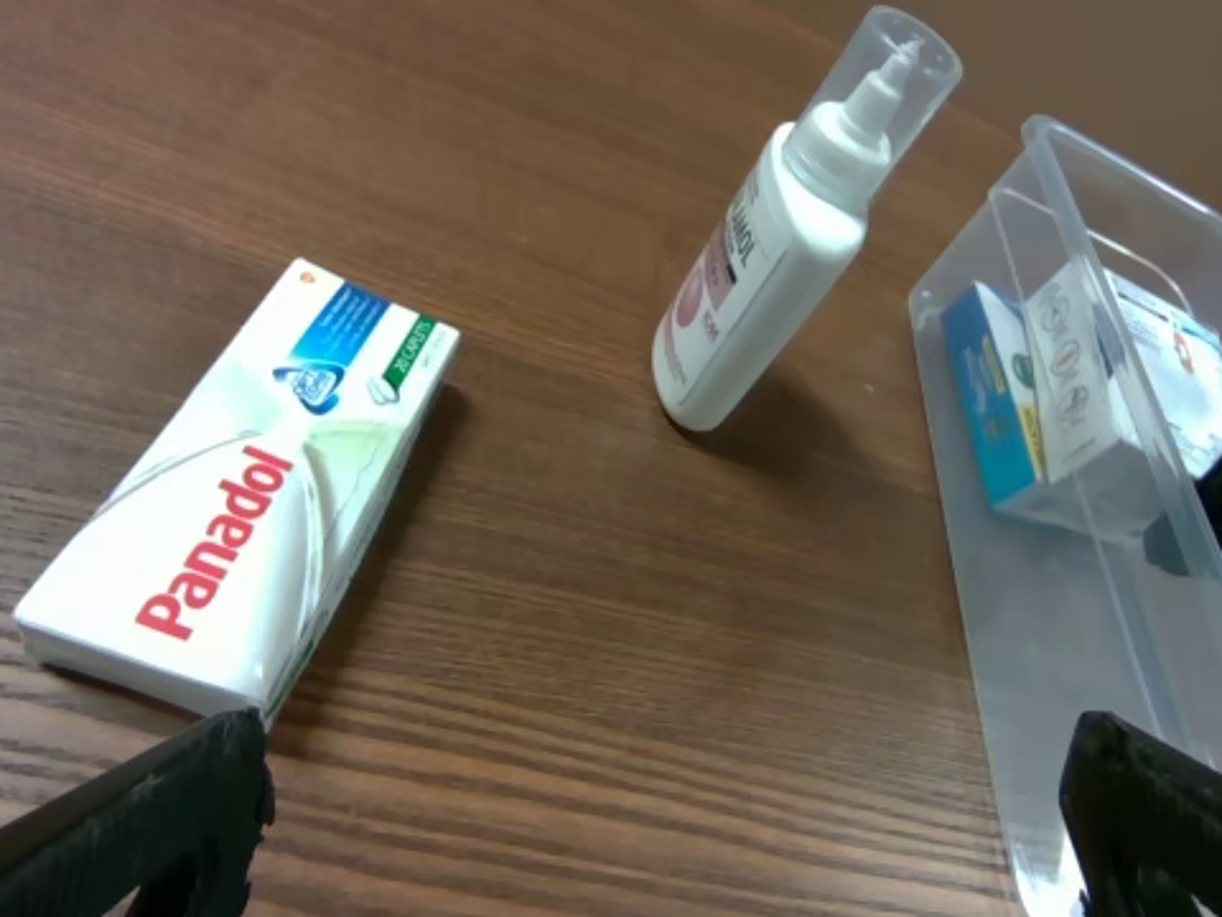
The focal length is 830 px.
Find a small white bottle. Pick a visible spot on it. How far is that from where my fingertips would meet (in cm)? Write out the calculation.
Where the fingertips would meet: pixel (664, 752), depth ≈ 9.5 cm
Small white bottle: pixel (785, 243), depth ≈ 23.3 cm
Forward = object depth - fingertip depth = 23.3 - 9.5 = 13.8 cm
Right of the fingertips ≈ 3.3 cm
Down from the fingertips ≈ -9.5 cm
Straight-line distance = sqrt(forward^2 + right^2 + down^2) = sqrt(13.8^2 + 3.3^2 + (-9.5)^2) = 17.1 cm
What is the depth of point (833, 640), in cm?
27.6
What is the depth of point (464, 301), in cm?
28.9
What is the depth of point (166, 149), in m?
0.27
